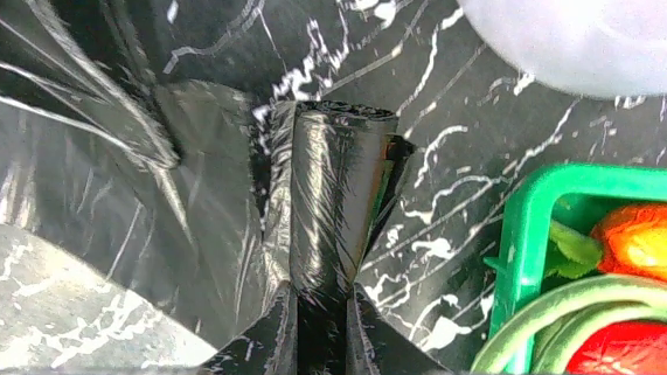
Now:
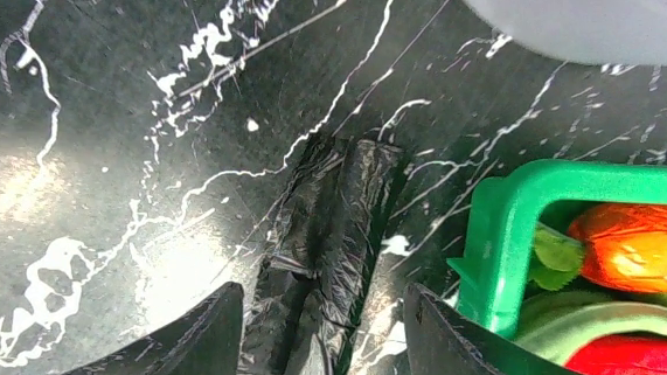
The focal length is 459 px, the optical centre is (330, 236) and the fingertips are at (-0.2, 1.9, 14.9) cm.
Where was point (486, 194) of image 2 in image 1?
[514, 201]
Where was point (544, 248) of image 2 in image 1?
[565, 243]
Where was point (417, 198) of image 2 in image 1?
[457, 207]
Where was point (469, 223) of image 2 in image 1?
[502, 230]
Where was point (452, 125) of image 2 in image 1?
[486, 148]
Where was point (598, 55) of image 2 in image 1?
[603, 88]
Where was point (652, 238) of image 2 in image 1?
[659, 233]
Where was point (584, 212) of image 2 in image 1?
[603, 217]
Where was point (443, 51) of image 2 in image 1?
[477, 89]
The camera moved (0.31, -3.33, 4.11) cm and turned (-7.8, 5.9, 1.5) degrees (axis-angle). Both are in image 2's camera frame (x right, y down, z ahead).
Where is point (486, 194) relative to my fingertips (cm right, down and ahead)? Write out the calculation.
Match in image 1: (514, 201)
Lens distortion: small
Corrected for the turn = (514, 201) rotated by (7.8, -5.9, -1.5) degrees = (462, 135)
Disparity in y = 135 - 194 = -59 px
Pixels from centre = 135 - 236 = -101 px
Depth = (focal length · move down - pixels from centre · move ahead) / disparity = (459 · (-3.33) - (-101) · 4.11) / (-59) = (-1528.47 - (-415.11)) / (-59) = -1113.36 / (-59) = 18.9 cm
Right of the camera = (x - centre x) · depth / focal length = (486 - 330) · 18.9 / 459 = 6.4 cm
Down from the camera = (y - centre y) · depth / focal length = (194 - 236) · 18.9 / 459 = -1.7 cm
Offset = (right, down, depth) - fingertips = (6.4, -1.7, 18.9) - (-0.2, 1.9, 14.9) = (6.6, -3.6, 4.0) cm
Between the fingers? no
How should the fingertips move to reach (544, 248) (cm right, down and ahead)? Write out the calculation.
Match in image 1: (565, 243)
Lens distortion: small
Corrected for the turn = (565, 243) rotated by (7.8, -5.9, -1.5) degrees = (509, 176)
Disparity in y = 176 - 248 = -72 px
Pixels from centre = 176 - 236 = -60 px
Depth = (focal length · move down - pixels from centre · move ahead) / disparity = (459 · (-3.33) - (-60) · 4.11) / (-72) = (-1528.47 - (-246.6)) / (-72) = -1281.87 / (-72) = 17.8 cm
Right of the camera = (x - centre x) · depth / focal length = (544 - 330) · 17.8 / 459 = 8.3 cm
Down from the camera = (y - centre y) · depth / focal length = (248 - 236) · 17.8 / 459 = 0.5 cm
Offset = (right, down, depth) - fingertips = (8.3, 0.5, 17.8) - (-0.2, 1.9, 14.9) = (8.5, -1.4, 2.9) cm
Between the fingers? no
